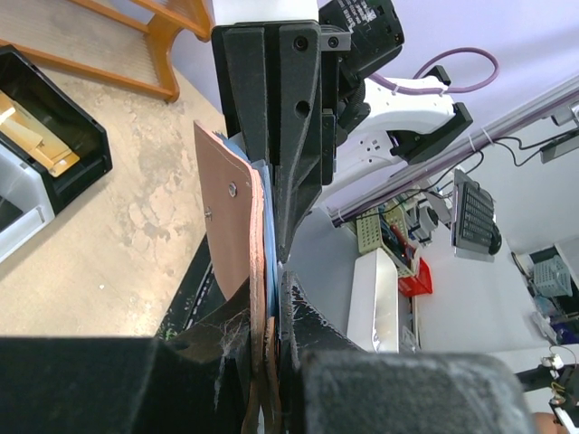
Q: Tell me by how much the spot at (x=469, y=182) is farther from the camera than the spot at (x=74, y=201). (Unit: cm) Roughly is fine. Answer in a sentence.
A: That's about 33 centimeters.
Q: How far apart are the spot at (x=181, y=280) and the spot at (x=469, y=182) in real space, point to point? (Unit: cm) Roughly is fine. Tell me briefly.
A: roughly 67 centimeters
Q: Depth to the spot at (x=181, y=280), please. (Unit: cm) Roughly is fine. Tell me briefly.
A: Looks like 57 centimeters.
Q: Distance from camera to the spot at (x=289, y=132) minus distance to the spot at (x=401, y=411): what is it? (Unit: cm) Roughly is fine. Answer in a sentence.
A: Depth difference is 16 centimeters.
